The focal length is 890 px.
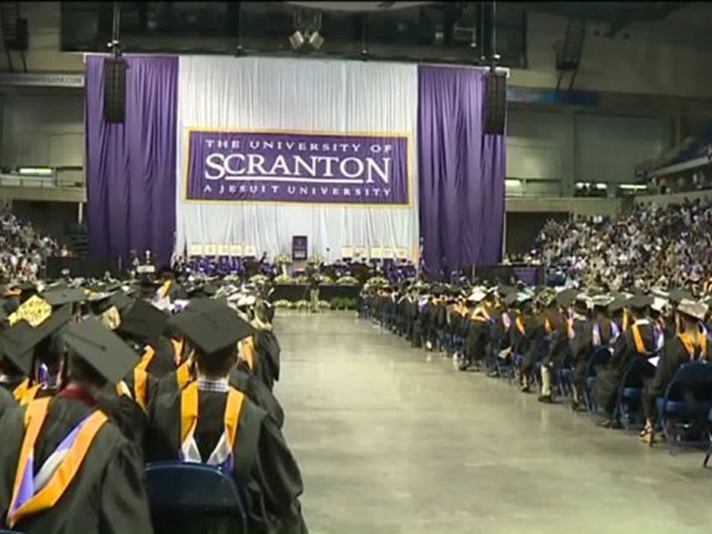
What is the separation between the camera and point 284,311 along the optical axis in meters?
27.5

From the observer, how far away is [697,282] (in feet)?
70.2

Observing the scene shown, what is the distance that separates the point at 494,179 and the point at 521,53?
780 centimetres

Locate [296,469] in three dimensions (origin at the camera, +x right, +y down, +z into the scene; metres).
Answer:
(-0.24, 0.81, 3.58)

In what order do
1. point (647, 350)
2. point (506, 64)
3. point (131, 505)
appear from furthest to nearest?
1. point (506, 64)
2. point (647, 350)
3. point (131, 505)

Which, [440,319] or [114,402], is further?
[440,319]

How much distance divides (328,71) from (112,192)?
8723 millimetres

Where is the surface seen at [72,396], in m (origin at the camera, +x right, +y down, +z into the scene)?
(-0.94, 0.43, 2.95)

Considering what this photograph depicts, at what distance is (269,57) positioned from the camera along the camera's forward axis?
31817mm

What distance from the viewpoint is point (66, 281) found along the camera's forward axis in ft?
45.0

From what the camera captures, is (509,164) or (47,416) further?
(509,164)

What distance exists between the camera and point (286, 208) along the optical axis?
101ft

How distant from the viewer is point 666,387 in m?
7.81

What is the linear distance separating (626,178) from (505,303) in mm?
29997

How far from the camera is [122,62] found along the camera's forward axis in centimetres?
2555

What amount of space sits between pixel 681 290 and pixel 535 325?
2.34m

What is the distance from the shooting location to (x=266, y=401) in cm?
503

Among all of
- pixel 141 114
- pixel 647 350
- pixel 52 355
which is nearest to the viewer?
pixel 52 355

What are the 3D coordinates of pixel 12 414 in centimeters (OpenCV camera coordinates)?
(-115, 49, 297)

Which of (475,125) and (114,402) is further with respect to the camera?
(475,125)

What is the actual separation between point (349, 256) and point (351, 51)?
9144 millimetres

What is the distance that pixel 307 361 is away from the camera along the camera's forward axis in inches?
567

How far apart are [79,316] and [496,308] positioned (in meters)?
8.58
